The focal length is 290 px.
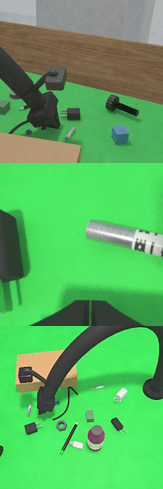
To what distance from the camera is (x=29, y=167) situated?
0.577ft

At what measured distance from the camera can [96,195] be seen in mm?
160

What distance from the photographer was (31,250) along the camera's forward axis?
166mm

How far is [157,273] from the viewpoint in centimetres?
14.3

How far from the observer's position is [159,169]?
153 mm
